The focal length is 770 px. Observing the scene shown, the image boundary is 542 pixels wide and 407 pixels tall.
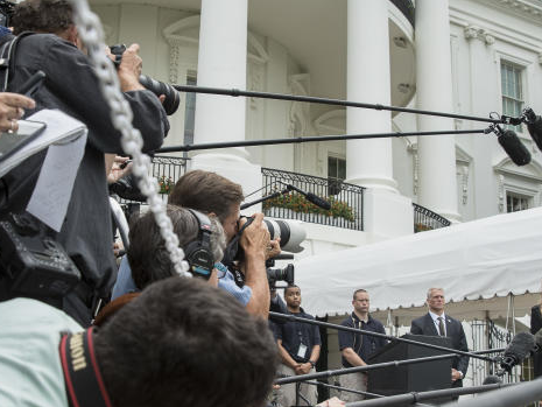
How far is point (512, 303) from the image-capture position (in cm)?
987

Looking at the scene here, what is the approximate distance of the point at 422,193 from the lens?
18569mm

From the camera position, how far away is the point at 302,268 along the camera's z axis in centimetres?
1149

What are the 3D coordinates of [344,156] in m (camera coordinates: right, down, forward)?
(2.02, -1.28, 21.21)

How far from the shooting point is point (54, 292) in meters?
1.78

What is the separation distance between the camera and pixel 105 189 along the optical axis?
2189mm

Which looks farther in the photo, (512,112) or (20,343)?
(512,112)

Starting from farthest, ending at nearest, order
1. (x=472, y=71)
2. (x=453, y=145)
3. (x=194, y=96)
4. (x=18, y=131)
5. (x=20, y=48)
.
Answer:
(x=472, y=71) > (x=453, y=145) > (x=194, y=96) > (x=20, y=48) > (x=18, y=131)

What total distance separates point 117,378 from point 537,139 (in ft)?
15.4

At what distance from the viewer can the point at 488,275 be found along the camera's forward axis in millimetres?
9213

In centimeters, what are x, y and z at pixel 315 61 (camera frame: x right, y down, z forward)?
(116, -375, 2031)

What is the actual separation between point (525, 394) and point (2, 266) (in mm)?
1172

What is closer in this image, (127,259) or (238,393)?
(238,393)

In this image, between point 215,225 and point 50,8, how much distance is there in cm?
83

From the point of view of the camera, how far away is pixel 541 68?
83.0ft

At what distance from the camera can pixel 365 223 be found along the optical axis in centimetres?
1560

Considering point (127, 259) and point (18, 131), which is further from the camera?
point (127, 259)

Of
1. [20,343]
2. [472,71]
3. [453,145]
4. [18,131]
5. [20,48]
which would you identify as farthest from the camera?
[472,71]

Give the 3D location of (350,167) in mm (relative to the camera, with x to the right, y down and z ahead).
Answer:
(1654, -755, 16112)

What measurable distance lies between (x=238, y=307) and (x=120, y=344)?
201mm

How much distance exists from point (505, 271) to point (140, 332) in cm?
842

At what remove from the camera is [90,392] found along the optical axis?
1209mm

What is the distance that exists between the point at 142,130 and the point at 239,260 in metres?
1.08
